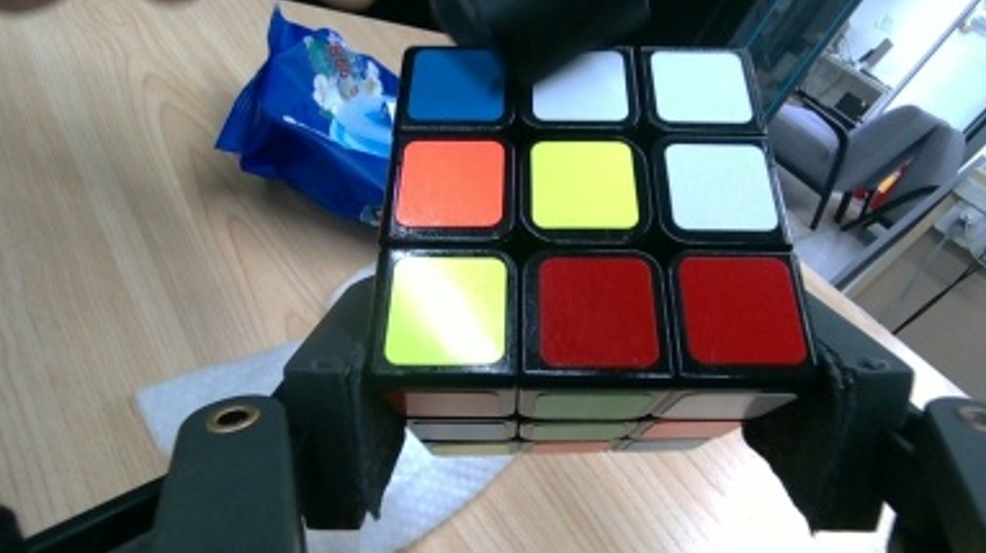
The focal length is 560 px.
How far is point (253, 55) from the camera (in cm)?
35.3
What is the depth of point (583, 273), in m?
0.07
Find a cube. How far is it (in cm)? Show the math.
Position in the image: (585, 186)
Endpoints: (382, 250), (791, 250)
Apparent span = 791 - 382 = 409 px
Physical span ≈ 5.6 cm
Depth = focal length * physical span / apparent span = 560 * 5.6 / 409 = 7.7 cm
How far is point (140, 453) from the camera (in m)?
0.15
